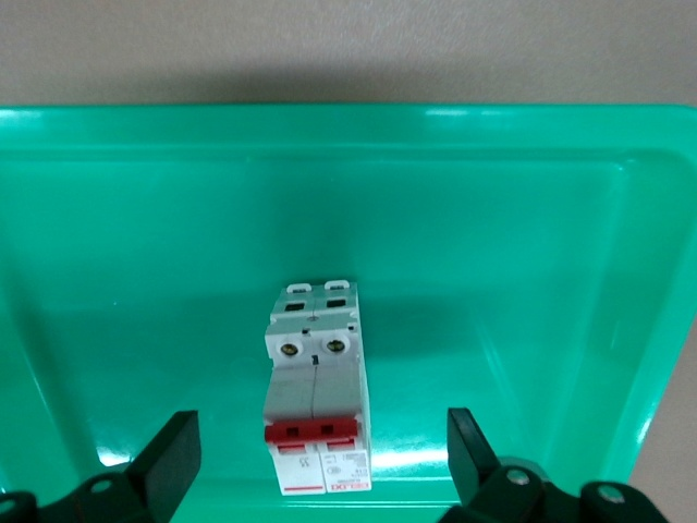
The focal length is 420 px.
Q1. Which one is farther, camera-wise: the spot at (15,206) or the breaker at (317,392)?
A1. the spot at (15,206)

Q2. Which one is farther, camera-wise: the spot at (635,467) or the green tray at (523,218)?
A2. the spot at (635,467)

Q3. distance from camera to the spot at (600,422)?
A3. about 8.2 inches

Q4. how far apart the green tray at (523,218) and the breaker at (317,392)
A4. about 4.5 inches

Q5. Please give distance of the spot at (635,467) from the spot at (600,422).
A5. about 3.1 inches

